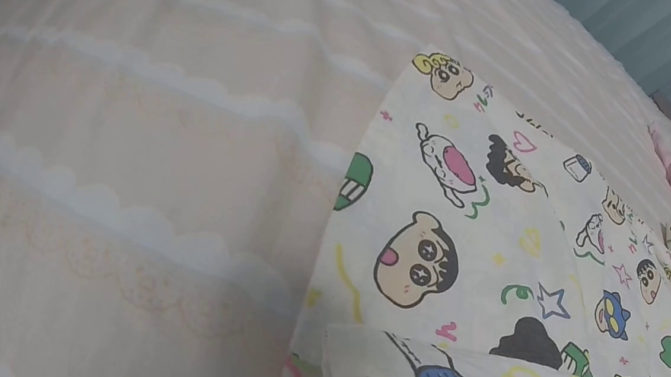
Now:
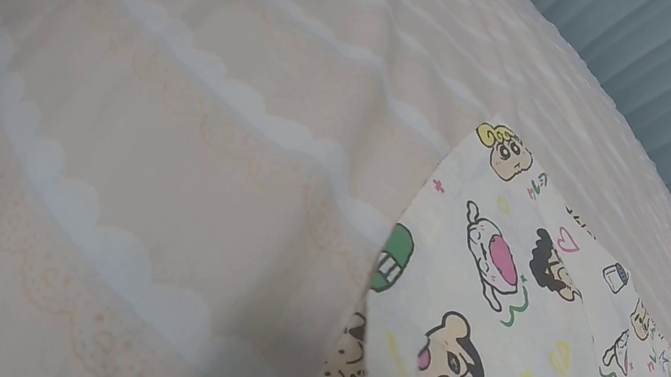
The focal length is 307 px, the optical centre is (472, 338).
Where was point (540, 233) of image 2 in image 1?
[493, 139]
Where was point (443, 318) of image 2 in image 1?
[413, 217]
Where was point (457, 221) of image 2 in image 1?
[409, 141]
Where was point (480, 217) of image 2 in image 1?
[430, 134]
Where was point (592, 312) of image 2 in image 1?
[558, 201]
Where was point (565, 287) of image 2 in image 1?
[525, 180]
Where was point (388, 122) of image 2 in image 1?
[331, 74]
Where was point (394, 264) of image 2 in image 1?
[356, 185]
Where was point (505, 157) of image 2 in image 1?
[445, 79]
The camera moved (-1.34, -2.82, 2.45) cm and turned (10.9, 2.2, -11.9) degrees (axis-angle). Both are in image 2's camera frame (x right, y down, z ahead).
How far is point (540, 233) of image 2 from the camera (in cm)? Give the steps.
Same point in image 1: (493, 139)
Lens distortion: too large to triangulate
Depth by eye ≈ 19.4 cm
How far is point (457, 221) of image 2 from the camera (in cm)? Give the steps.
Same point in image 1: (409, 141)
Lens distortion: too large to triangulate
Depth by eye ≈ 14.4 cm
